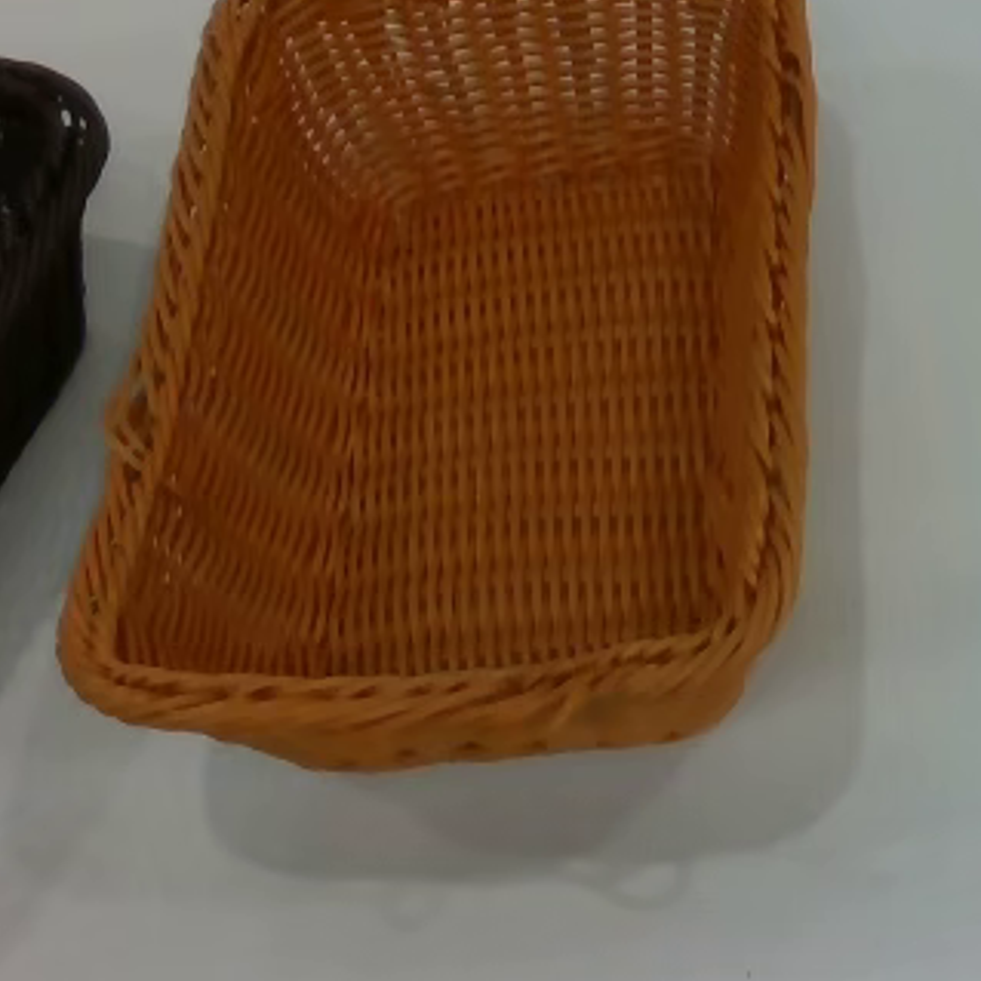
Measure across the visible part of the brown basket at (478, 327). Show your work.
Actual span ≈ 20.4 cm
Edge pixels: (147, 319), (805, 341)
Span in the image = √((805 − 147)² + (341 − 319)²) = 658 px
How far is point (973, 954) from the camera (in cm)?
52.2
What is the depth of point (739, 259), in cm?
60.6
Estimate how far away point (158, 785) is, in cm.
59.4
